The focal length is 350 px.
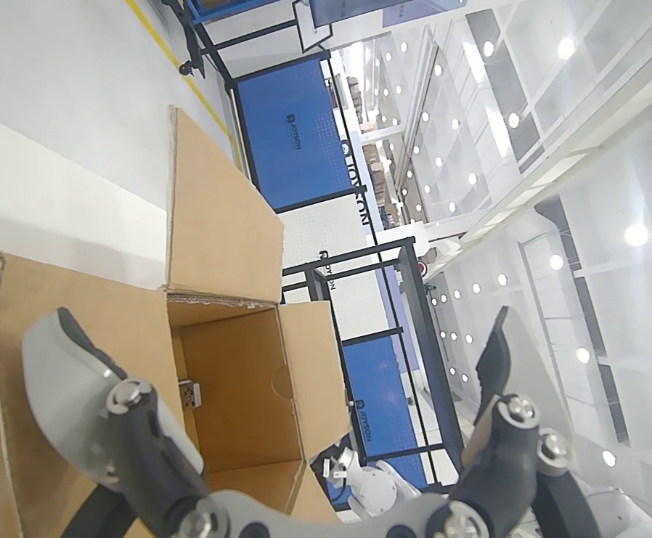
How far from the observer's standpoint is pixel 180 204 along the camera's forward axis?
21.8 centimetres

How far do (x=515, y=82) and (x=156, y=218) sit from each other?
5489 millimetres

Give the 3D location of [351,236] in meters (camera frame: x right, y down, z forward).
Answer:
(0.232, -0.299, 3.262)

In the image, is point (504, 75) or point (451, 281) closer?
point (504, 75)

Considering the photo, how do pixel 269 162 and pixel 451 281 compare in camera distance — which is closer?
pixel 269 162

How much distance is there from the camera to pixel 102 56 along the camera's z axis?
1541 mm

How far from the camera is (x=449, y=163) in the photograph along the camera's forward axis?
5.551 metres

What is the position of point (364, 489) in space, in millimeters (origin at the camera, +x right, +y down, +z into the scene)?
(72, 415, 619)

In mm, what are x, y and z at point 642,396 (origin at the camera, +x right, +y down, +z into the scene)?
(3862, 1536, 3895)

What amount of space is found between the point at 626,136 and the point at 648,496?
4.341 m

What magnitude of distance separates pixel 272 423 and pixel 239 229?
0.787ft

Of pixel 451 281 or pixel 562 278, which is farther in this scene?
pixel 451 281

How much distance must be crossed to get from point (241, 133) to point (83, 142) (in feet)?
7.821

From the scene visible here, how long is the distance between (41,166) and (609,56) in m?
5.175

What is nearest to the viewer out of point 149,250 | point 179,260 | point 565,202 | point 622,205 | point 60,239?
point 179,260

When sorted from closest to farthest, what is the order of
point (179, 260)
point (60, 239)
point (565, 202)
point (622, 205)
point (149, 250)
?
point (179, 260), point (60, 239), point (149, 250), point (622, 205), point (565, 202)

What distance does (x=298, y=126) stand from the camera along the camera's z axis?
3.437 metres

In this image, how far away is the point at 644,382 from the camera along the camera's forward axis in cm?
387.9

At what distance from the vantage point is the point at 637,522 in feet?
1.293

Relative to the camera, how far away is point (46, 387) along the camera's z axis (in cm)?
7.5

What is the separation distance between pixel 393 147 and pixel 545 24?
7.736ft

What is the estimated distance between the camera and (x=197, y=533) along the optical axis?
5.6cm

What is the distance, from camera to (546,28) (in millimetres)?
4071
